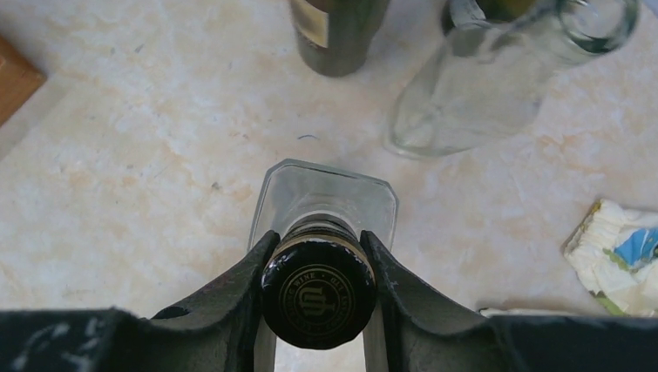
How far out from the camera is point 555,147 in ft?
1.253

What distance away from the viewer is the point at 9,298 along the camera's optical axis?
36.6 cm

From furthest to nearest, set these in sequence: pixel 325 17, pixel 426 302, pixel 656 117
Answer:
pixel 656 117 → pixel 325 17 → pixel 426 302

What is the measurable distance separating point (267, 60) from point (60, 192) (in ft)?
0.787

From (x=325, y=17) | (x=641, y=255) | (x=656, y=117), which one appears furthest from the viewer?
(x=656, y=117)

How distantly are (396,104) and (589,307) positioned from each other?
287 mm

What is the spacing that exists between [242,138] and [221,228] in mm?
92

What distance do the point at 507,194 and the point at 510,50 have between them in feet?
0.852

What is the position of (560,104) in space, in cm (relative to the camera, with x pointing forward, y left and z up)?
(38.2, -23.9, 8.4)

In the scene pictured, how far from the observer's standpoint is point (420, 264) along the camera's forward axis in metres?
0.376

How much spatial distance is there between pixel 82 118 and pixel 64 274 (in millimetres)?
154

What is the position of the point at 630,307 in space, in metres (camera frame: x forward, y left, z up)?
(0.363, -0.298, -0.120)

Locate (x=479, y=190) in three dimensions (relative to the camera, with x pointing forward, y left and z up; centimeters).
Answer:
(37.9, -15.3, -0.4)

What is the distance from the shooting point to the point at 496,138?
206mm

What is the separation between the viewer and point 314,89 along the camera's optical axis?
375 millimetres

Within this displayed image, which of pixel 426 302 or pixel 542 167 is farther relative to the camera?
pixel 542 167

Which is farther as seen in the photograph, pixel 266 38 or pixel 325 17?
pixel 266 38

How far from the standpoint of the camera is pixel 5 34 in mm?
368

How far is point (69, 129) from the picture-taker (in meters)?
0.368

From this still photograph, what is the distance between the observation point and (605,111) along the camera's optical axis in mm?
384

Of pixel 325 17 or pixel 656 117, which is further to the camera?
pixel 656 117

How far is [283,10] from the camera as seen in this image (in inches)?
14.76
